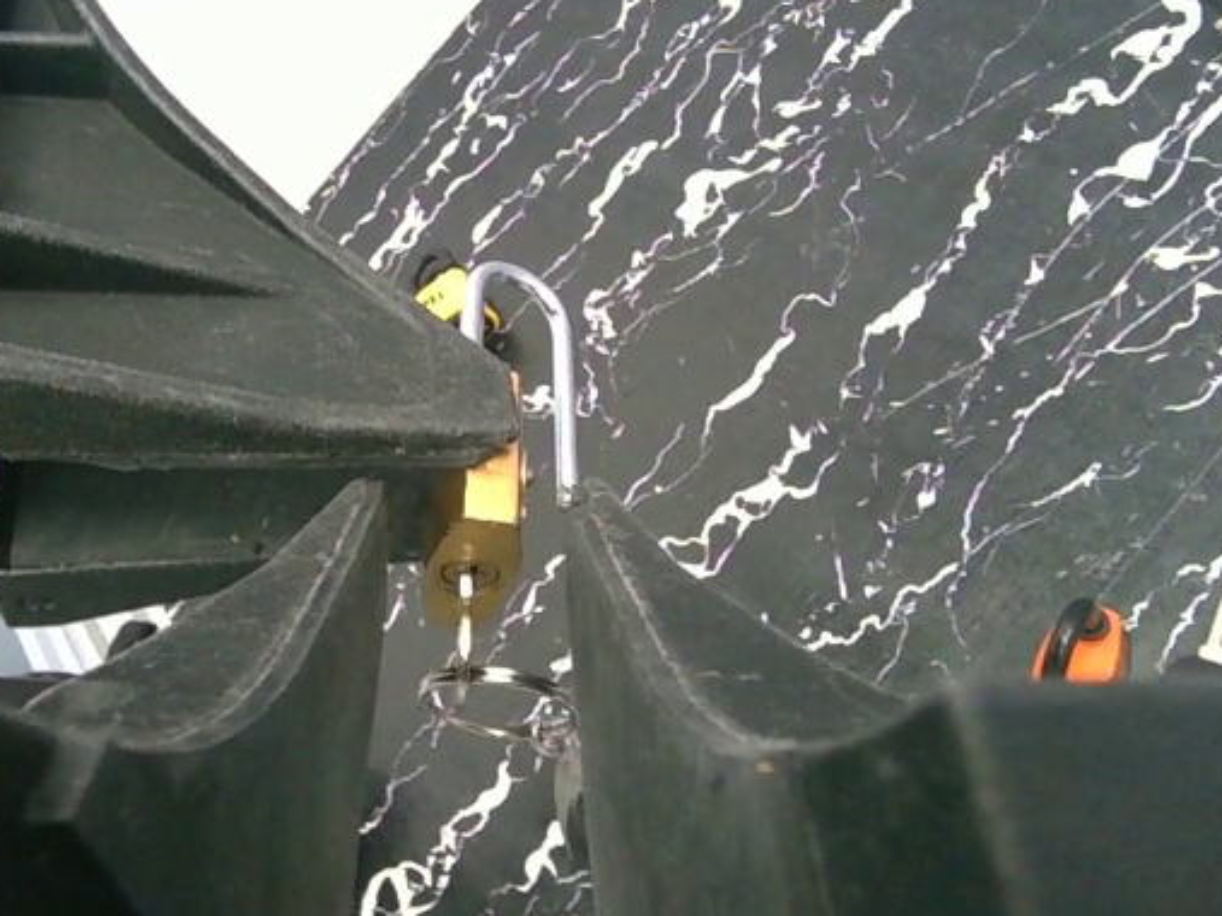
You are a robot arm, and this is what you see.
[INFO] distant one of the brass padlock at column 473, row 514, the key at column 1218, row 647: The key
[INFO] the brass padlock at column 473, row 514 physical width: 1.3 centimetres
